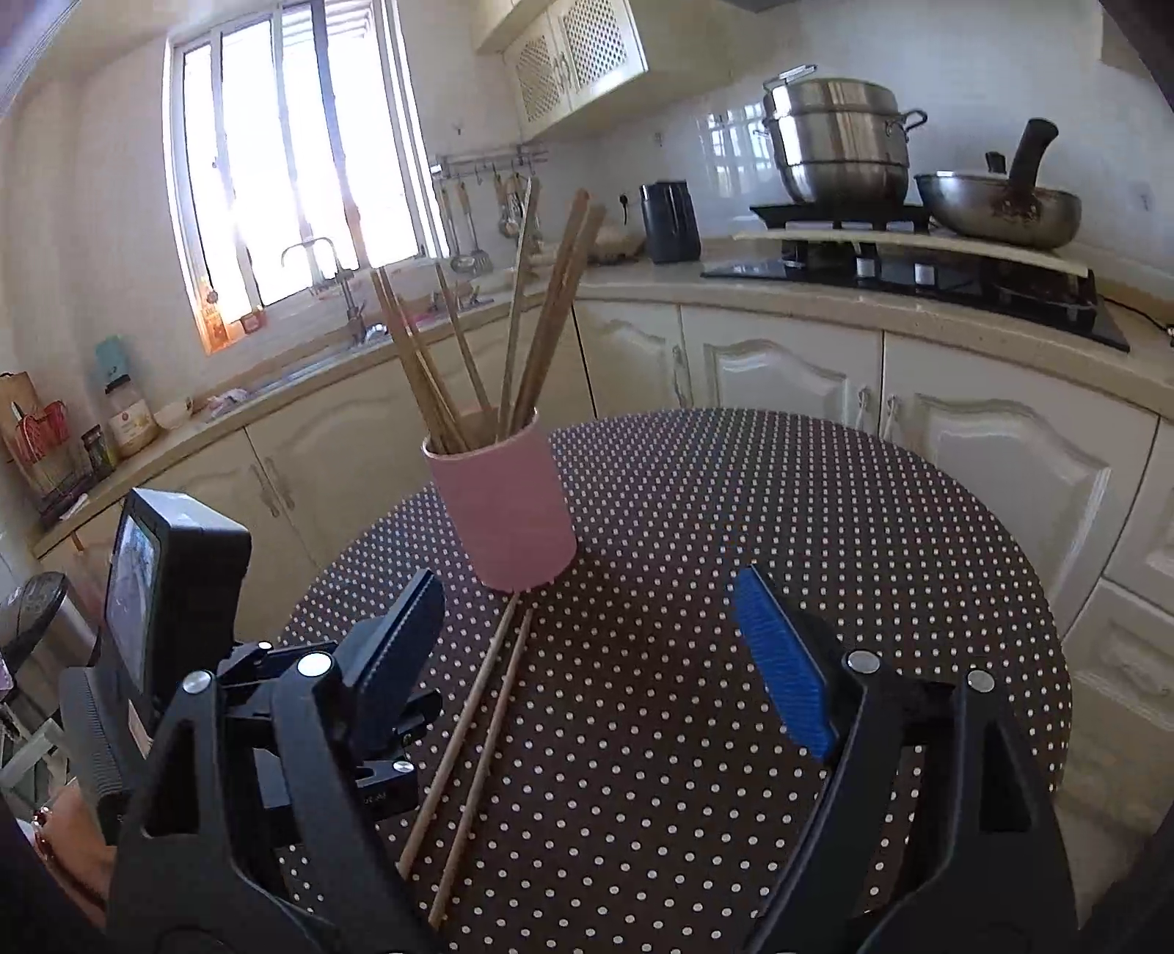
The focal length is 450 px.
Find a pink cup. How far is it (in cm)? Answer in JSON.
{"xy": [503, 494], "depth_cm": 26.9}
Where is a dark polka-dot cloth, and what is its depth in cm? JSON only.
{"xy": [650, 796], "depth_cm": 16.0}
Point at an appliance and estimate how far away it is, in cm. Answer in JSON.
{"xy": [670, 220], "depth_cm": 106.1}
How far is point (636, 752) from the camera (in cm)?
18.3
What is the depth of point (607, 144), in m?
1.50
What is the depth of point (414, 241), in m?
1.46
